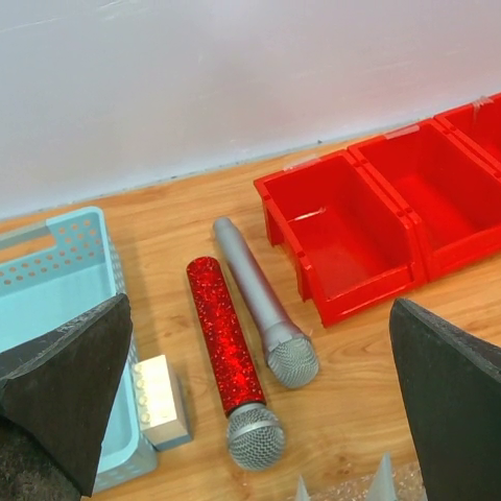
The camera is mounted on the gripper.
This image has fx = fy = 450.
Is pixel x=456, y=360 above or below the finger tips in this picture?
Pixel x=456, y=360 appears below the finger tips in the picture.
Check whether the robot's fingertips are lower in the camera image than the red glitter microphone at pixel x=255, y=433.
No.
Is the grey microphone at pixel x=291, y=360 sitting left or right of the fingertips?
Right.
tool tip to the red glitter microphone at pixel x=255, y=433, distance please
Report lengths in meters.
0.254 meters from the fingertips.
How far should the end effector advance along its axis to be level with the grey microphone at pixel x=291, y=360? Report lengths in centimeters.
10.5 centimeters ahead.
